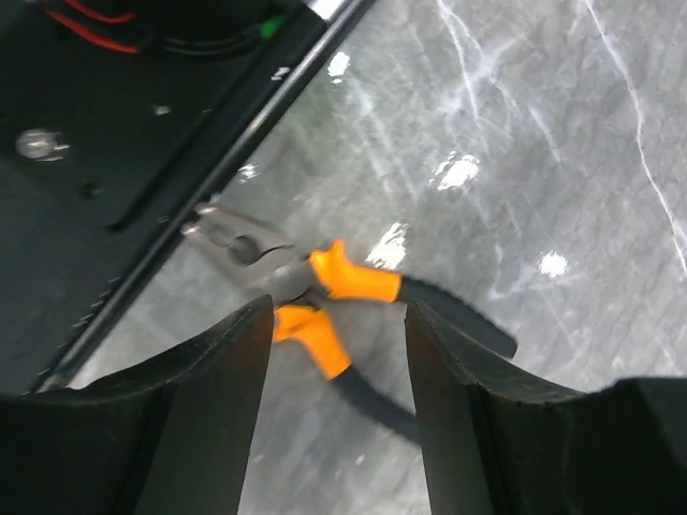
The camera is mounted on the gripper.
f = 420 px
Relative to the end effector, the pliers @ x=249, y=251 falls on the left.
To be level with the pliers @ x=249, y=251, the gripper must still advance 1.2in.
